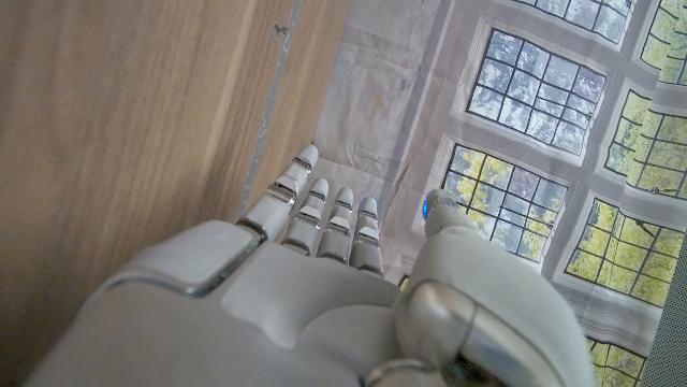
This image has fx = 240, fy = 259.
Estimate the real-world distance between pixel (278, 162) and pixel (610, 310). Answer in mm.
Roughly 820mm in a straight line.
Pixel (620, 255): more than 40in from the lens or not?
no
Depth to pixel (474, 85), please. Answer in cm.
Around 50.6cm.
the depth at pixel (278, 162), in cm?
Maybe 34.3cm.
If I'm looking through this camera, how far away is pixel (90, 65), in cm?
It's roughly 9.2cm from the lens.
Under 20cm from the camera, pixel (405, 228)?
no
